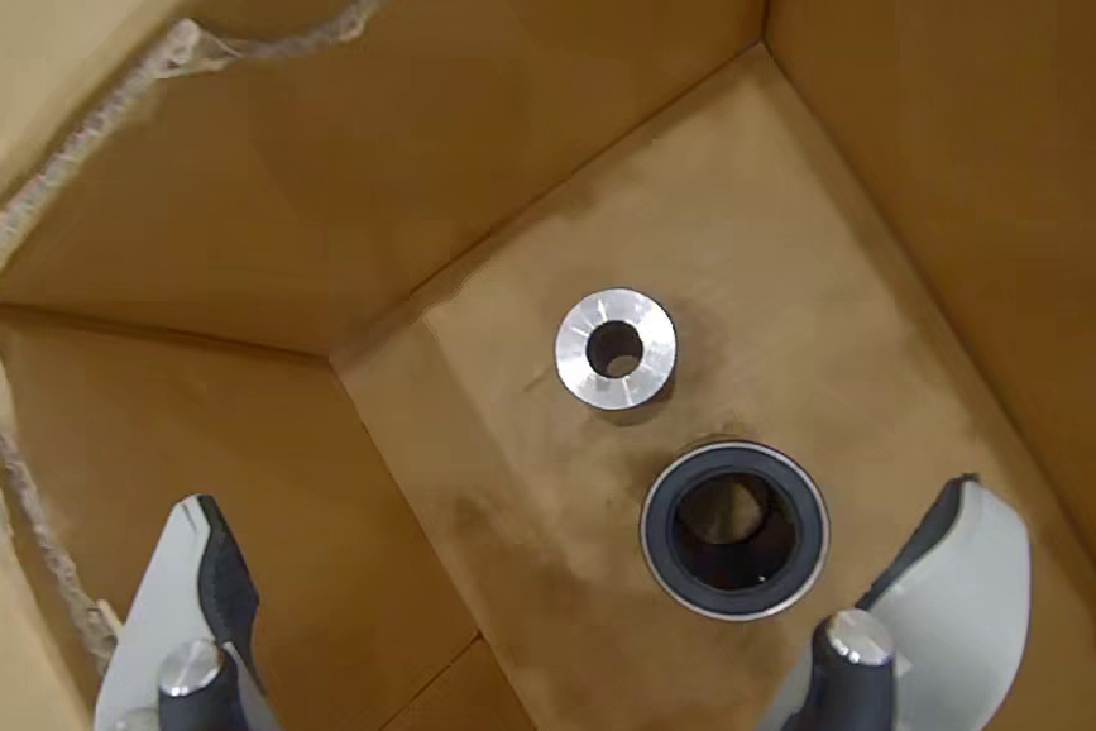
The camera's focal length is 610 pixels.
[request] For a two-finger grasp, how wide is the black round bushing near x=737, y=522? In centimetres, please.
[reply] Roughly 6.1 cm
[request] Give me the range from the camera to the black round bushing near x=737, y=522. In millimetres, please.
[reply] Roughly 223 mm
